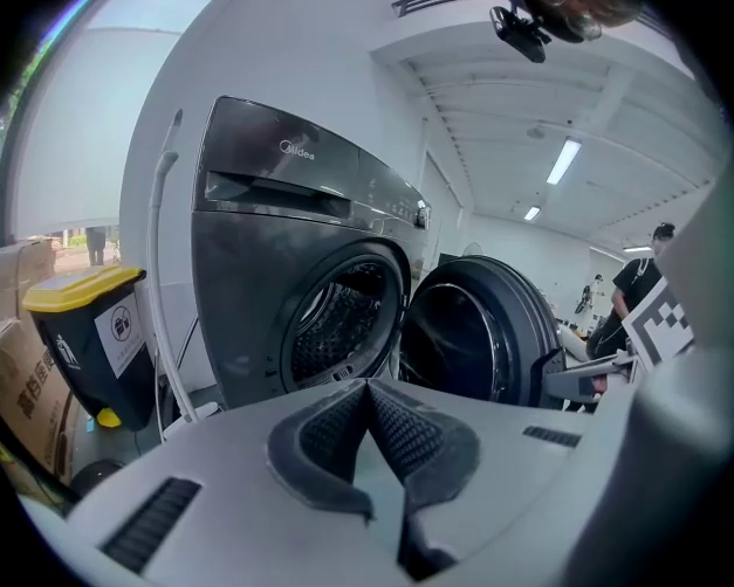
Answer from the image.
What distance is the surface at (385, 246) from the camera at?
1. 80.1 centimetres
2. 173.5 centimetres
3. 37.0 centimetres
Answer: 3
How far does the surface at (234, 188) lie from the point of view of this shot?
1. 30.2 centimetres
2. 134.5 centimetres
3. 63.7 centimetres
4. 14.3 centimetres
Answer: 4
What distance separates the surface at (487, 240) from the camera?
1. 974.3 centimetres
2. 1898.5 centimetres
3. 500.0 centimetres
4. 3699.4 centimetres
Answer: 3
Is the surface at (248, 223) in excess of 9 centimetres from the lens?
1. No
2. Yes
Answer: 2
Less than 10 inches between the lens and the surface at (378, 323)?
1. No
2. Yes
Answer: 1
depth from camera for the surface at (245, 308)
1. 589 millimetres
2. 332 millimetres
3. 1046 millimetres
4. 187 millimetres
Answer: 4
